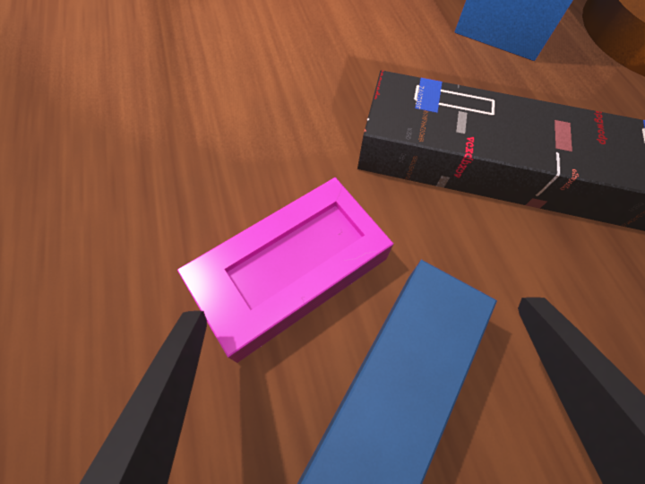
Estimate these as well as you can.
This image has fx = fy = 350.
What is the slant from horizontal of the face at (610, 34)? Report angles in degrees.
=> 90
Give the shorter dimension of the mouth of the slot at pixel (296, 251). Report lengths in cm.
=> 2.1
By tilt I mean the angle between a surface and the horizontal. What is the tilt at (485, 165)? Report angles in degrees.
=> 89
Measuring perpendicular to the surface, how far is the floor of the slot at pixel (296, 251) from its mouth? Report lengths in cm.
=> 0.4
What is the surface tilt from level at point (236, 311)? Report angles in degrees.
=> 0
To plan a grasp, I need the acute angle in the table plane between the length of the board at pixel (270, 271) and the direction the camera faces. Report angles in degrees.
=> 52
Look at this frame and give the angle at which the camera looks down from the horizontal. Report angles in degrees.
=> 65
